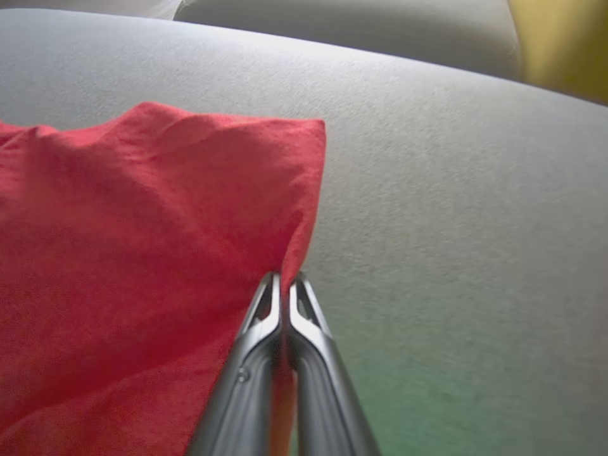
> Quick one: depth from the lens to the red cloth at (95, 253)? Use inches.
5.2 in
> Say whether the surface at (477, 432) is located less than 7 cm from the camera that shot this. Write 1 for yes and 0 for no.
0
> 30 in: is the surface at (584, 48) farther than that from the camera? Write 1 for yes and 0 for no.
0
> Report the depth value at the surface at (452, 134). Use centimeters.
26.1 cm
